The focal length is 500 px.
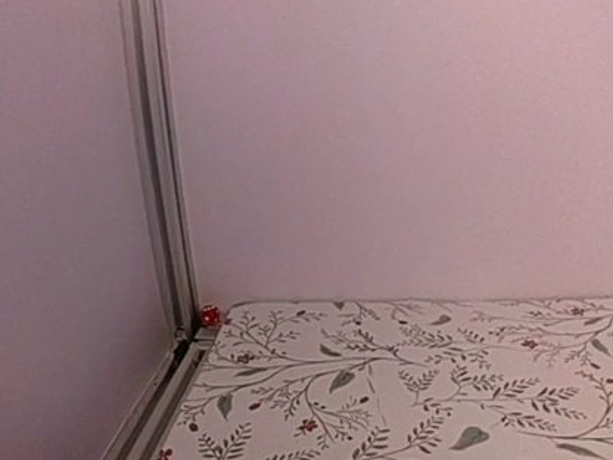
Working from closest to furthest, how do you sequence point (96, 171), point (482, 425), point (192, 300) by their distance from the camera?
1. point (482, 425)
2. point (96, 171)
3. point (192, 300)

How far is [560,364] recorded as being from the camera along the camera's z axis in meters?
0.391

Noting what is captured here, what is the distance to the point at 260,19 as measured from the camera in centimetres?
44.6

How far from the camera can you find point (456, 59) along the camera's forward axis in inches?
17.30

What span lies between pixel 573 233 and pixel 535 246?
4.5 cm

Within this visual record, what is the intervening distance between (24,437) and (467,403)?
0.320 m

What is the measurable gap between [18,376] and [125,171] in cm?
22.4

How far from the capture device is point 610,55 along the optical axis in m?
0.416

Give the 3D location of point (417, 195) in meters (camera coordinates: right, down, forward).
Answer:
(0.109, -0.034, 0.485)

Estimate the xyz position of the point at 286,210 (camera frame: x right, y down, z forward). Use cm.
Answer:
(-2.0, -2.0, 50.5)

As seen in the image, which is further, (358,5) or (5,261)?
(358,5)

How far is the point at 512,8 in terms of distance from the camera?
0.416m

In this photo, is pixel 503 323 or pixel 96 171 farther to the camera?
pixel 503 323

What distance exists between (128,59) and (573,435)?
1.608 ft

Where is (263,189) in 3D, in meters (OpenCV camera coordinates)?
(-0.043, -0.040, 0.500)

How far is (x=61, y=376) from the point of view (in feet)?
1.061

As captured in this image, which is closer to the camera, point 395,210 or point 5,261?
point 5,261

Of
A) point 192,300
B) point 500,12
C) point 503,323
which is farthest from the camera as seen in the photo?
point 192,300

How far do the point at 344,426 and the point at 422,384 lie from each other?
0.081 metres

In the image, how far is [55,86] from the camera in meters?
0.327

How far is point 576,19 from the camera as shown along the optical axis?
41.0 centimetres

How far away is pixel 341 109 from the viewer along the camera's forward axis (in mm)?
466

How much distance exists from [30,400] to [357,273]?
0.339 meters
